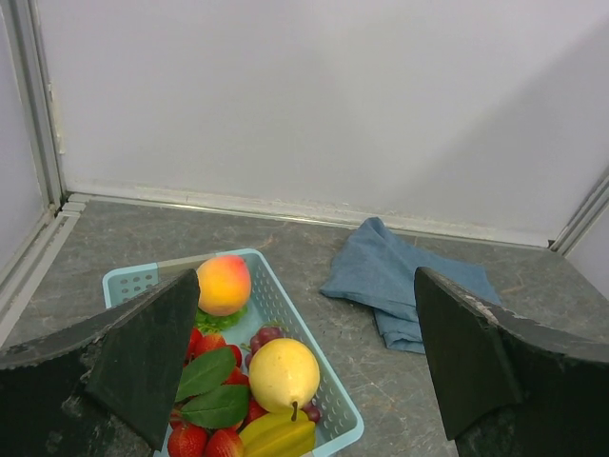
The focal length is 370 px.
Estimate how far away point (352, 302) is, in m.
0.628
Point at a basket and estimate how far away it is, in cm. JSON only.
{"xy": [276, 309], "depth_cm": 51.1}
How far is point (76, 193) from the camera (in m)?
0.715
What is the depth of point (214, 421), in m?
0.349
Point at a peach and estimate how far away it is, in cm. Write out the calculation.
Location: (225, 281)
Opposite edges: (222, 255), (226, 315)
Size in the image = √((226 − 222)² + (315 − 255)²) = 60 px
Real size ≈ 7.6 cm
Depth = focal length × real size / size in the image = 370 × 7.6 / 60 = 46.9 cm
